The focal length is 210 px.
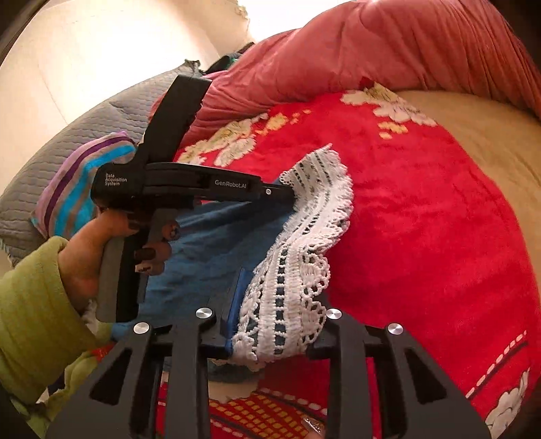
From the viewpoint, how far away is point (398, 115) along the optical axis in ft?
0.84

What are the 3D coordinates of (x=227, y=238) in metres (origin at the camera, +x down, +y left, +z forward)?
(0.021, 0.046, 0.220)

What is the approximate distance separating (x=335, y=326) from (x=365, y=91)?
0.51m

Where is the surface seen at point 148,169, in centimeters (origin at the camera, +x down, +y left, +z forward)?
(-3.1, 7.5, 11.0)

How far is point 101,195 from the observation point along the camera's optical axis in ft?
0.33

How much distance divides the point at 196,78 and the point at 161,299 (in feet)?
0.71

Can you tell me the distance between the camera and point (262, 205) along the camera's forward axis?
0.725ft

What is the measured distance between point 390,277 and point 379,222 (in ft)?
0.16

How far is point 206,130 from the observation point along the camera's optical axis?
70.7cm

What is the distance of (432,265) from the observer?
0.10 m

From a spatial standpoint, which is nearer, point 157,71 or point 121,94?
point 121,94

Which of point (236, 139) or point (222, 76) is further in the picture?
point (222, 76)

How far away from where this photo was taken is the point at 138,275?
0.14m

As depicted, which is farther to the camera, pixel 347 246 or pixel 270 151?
pixel 270 151

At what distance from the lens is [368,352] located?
2.43 inches

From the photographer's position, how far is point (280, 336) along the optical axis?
0.232ft

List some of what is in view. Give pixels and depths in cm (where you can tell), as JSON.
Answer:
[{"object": "striped cloth", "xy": [73, 189]}, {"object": "lace hem", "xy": [287, 288]}, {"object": "blue cloth", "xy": [209, 250], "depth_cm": 21.8}, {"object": "grey quilted pillow", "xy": [32, 189]}, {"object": "bare beige mattress", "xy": [491, 135]}]

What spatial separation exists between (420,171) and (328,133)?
188 mm
